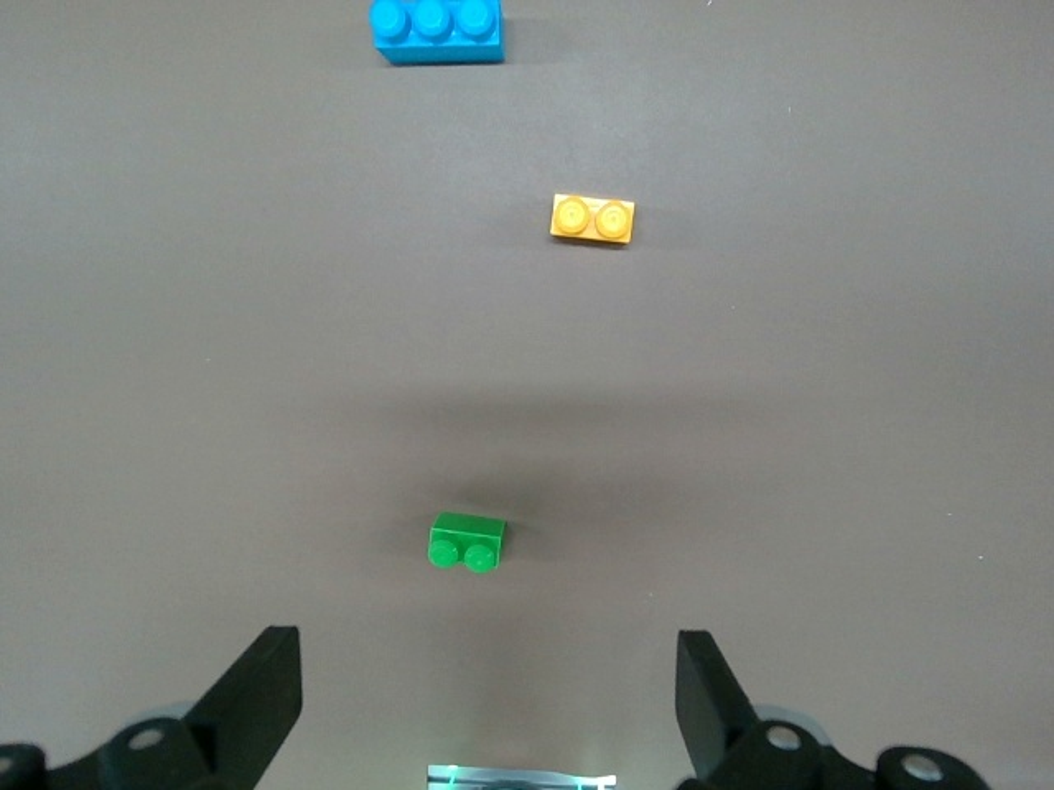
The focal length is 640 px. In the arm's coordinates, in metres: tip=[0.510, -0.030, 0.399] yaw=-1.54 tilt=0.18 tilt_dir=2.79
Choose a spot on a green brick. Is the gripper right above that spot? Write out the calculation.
Green brick: pixel (463, 539)
Where the gripper would land: (551, 353)
Gap right in the image ≈ -0.078 m
Gap up in the image ≈ -0.155 m
Image right, in the arm's axes = (cos(yaw), sin(yaw)) = (cos(-1.54), sin(-1.54)) = (0.031, -1.000)
Image up, in the arm's axes = (-sin(yaw), cos(yaw)) = (1.000, 0.031)
Move = gap right × image right + gap up × image up = -0.078 × (0.031, -1.000) + (-0.155) × (1.000, 0.031) = (-0.157, 0.073) m
New position = tip + move = (0.510, -0.030) + (-0.157, 0.073) = (0.353, 0.043) m
Distance to move = √((-0.157)² + 0.073²) = 0.173 m
Lined up (within 0.02 m)? 0.173 ≥ 0.02, so no
